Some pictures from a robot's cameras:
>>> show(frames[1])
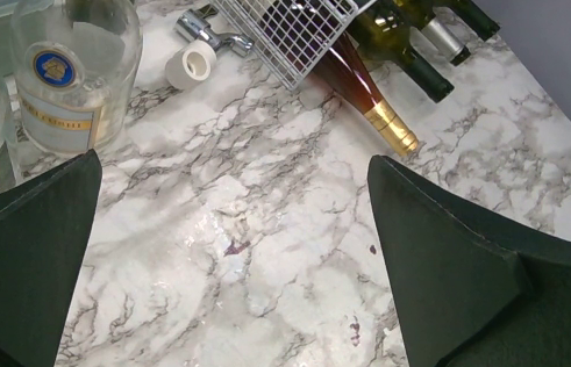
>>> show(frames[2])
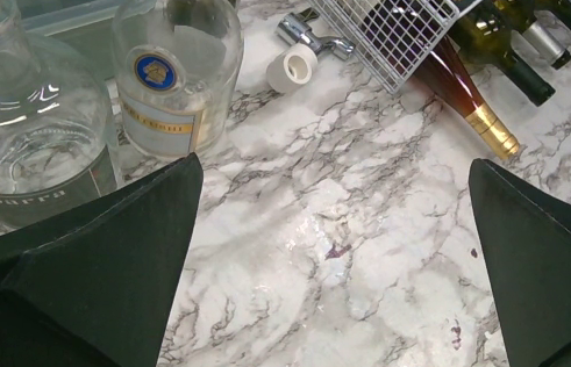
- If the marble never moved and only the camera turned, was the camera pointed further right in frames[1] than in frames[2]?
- Yes
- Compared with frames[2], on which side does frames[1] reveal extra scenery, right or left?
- Right
